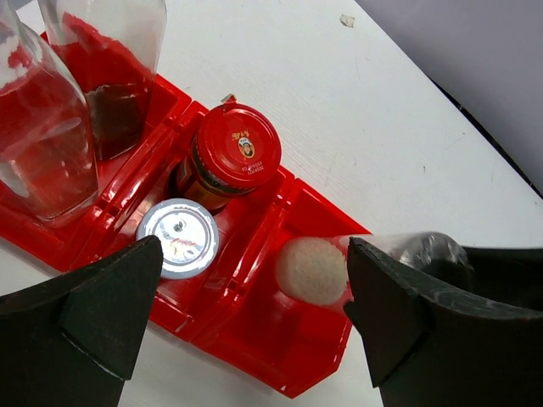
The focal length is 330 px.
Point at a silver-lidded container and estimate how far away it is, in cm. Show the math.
Pixel: (183, 225)
Opposite edges: (158, 204), (203, 272)
Size in pixels = √((203 - 158)² + (272 - 204)²) = 82 px
Real size ≈ 6.1 cm
Depth = focal length × real size / size in pixels = 330 × 6.1 / 82 = 24.5 cm
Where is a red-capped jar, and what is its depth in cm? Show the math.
Pixel: (234, 156)
Opposite edges: (192, 139), (268, 179)
Size in pixels = √((268 - 192)² + (179 - 139)²) = 86 px
Real size ≈ 6.1 cm
Depth = focal length × real size / size in pixels = 330 × 6.1 / 86 = 23.4 cm
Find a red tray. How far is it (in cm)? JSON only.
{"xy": [231, 309], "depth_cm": 27.5}
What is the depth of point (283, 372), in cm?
31.6
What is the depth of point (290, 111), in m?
0.441
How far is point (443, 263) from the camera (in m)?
0.193
